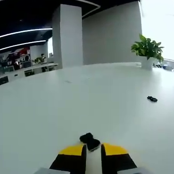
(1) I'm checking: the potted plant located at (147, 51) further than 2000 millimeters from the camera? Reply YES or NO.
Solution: NO
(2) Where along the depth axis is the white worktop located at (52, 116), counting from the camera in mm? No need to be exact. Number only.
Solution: 208
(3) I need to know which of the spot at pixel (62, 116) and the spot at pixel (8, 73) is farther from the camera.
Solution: spot at pixel (8, 73)
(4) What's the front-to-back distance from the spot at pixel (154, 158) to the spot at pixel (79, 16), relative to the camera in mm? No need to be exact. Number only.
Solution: 2429
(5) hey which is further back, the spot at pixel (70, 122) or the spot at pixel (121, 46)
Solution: spot at pixel (121, 46)
